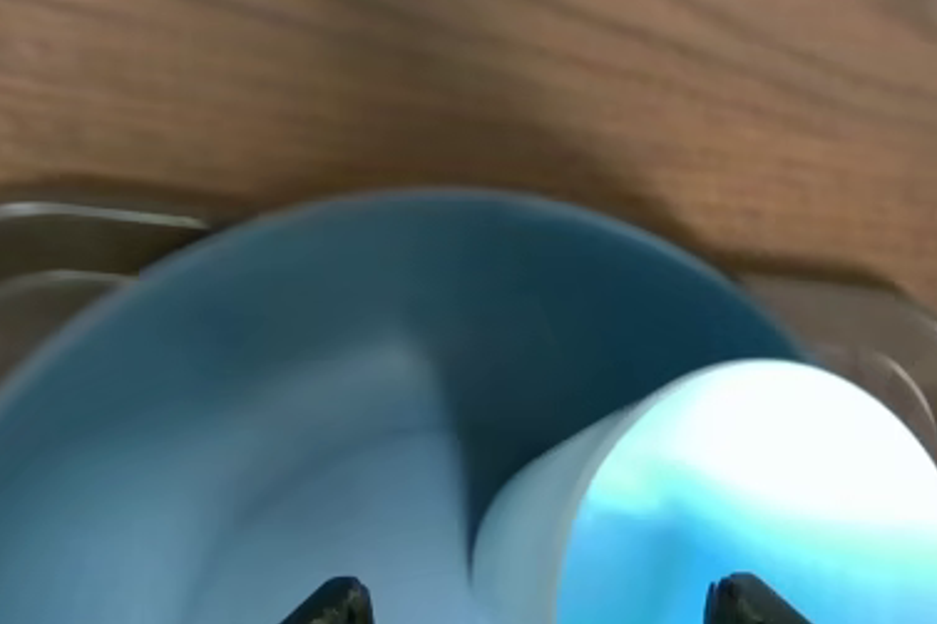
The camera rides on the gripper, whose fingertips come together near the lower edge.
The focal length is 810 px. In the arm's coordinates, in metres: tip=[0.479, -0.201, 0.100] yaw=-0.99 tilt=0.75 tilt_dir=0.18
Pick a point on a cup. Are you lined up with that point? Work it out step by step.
Cup: at (612, 500)
Spot straight below the gripper: (388, 567)
Gap right in the image ≈ 0.050 m
Gap up in the image ≈ 0.015 m
Image right, in the arm's axes = (cos(yaw), sin(yaw)) = (cos(-0.99), sin(-0.99)) = (0.549, -0.836)
Image up, in the arm's axes = (-sin(yaw), cos(yaw)) = (0.836, 0.549)
Move = gap right × image right + gap up × image up = 0.050 × (0.549, -0.836) + 0.015 × (0.836, 0.549) = (0.040, -0.034) m
Target = tip + move = (0.479, -0.201) + (0.040, -0.034) = (0.519, -0.235) m
Length of the move = √(0.040² + (-0.034)²) = 0.052 m
Lined up (within 0.02 m)? 0.052 ≥ 0.02, so no
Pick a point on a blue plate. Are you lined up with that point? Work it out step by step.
Blue plate: at (257, 438)
Spot straight below the gripper: (388, 567)
Gap right in the image ≈ -0.031 m
Gap up in the image ≈ 0.028 m
Image right, in the arm's axes = (cos(yaw), sin(yaw)) = (cos(-0.99), sin(-0.99)) = (0.549, -0.836)
Image up, in the arm's axes = (-sin(yaw), cos(yaw)) = (0.836, 0.549)
Move = gap right × image right + gap up × image up = -0.031 × (0.549, -0.836) + 0.028 × (0.836, 0.549) = (0.006, 0.041) m
Target = tip + move = (0.479, -0.201) + (0.006, 0.041) = (0.485, -0.160) m
Length of the move = √(0.006² + 0.041²) = 0.041 m
Lined up (within 0.02 m)? 0.041 ≥ 0.02, so no
